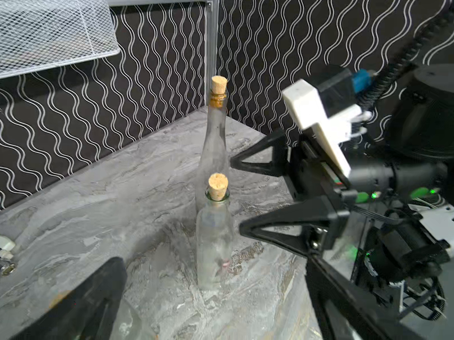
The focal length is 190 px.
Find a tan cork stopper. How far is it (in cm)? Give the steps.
Pixel: (218, 182)
Edges: (218, 173), (218, 200)
Size in the image = 200 - 173 = 27 px
Physical size: about 2.9 cm
Depth = focal length * physical size / size in the image = 190 * 2.9 / 27 = 20.4 cm
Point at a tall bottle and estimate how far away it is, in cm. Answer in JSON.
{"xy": [214, 159], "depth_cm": 33.7}
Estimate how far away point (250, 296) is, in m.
0.377
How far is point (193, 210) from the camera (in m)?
0.510
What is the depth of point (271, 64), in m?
0.683
